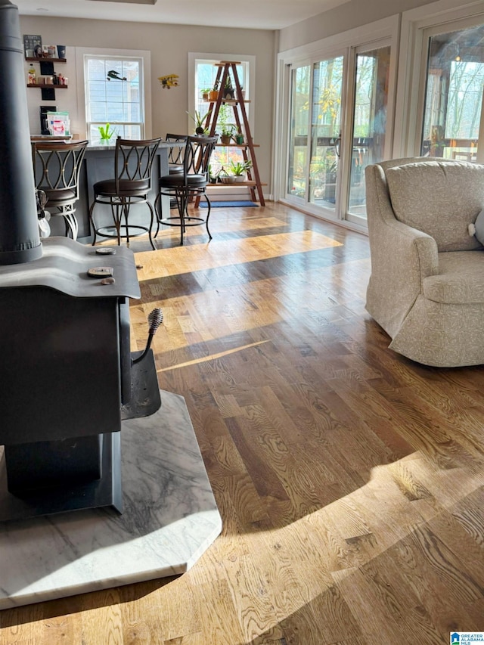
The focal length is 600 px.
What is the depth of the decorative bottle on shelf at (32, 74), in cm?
787.9
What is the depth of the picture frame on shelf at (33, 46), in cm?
774.6
